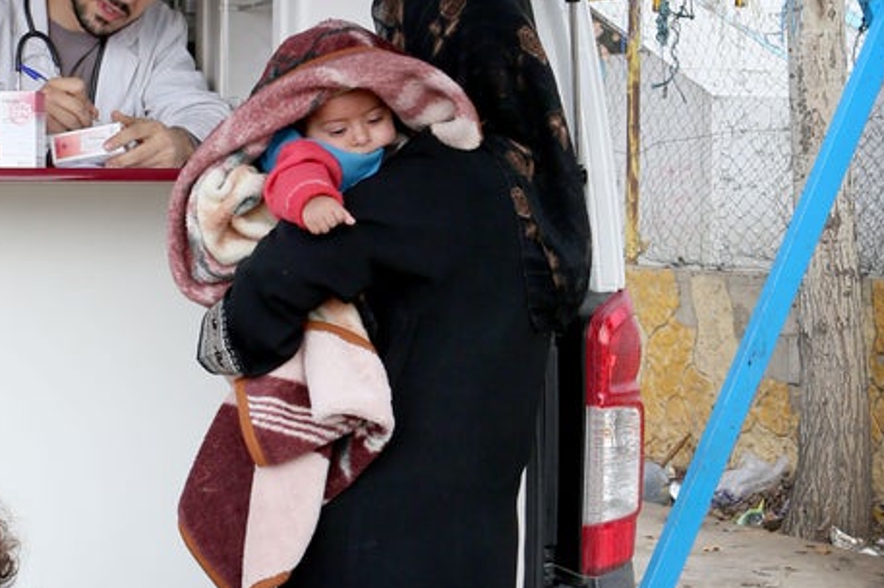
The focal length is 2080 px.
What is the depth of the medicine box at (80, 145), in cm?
407.8
